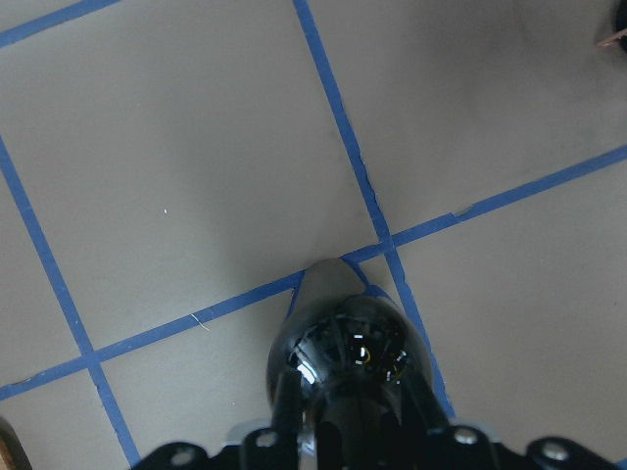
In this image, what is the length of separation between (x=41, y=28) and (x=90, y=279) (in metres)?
0.184

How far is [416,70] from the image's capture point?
13.17 inches

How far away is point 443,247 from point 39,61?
0.326 m

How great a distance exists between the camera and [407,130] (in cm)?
33.8

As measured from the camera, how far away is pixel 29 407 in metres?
0.348

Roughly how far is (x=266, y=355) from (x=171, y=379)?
2.96 inches

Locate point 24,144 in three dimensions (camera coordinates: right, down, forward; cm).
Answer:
(-21.3, -6.8, 33.1)

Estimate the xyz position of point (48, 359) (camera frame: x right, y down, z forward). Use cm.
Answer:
(-20.4, 9.4, 34.5)

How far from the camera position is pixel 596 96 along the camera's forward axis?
1.115ft

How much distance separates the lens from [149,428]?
13.86 inches

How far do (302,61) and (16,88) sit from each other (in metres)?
0.208

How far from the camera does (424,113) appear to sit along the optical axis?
337 millimetres

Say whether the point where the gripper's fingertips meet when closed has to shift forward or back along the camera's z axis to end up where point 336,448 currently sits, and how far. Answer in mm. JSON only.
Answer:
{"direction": "back", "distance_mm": 23}

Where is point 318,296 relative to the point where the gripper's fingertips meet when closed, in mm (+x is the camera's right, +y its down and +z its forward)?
(-11, -21, 115)

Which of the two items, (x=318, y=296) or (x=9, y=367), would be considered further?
(x=9, y=367)

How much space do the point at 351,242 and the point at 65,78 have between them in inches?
9.45

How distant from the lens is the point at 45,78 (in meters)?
0.327

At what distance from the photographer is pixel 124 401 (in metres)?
0.350

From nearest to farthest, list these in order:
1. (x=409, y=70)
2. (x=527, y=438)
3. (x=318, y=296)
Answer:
(x=318, y=296)
(x=409, y=70)
(x=527, y=438)

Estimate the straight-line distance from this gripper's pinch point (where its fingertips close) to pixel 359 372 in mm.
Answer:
18

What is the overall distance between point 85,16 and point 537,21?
32.8cm

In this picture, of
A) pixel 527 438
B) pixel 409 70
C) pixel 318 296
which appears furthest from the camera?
pixel 527 438

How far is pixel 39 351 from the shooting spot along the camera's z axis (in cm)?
34.4

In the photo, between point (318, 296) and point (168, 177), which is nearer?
point (318, 296)

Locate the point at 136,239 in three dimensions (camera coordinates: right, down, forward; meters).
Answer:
(-0.134, 0.002, 0.339)

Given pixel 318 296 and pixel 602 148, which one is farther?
pixel 602 148

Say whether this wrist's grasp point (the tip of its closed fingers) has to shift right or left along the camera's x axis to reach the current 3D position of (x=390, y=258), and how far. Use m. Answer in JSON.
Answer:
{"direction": "right", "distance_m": 0.044}
